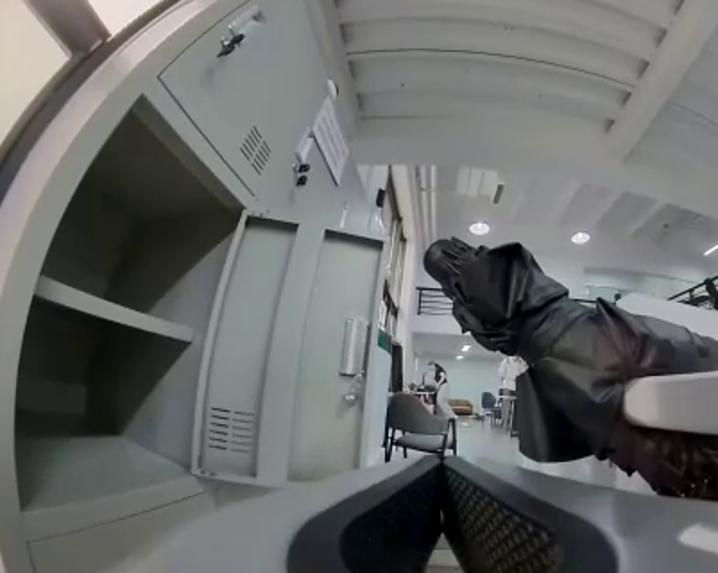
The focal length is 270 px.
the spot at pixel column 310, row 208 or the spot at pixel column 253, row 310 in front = the spot at pixel column 253, row 310
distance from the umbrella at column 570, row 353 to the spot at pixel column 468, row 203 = 534.7 centimeters
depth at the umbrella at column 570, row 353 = 12.4 centimeters
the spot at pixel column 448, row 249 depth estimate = 22.4 centimeters
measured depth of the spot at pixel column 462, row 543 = 6.8 centimeters
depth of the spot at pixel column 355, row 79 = 166.9 centimeters
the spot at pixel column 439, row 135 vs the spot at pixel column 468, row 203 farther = the spot at pixel column 468, row 203
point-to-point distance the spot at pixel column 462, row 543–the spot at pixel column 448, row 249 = 20.7 centimeters
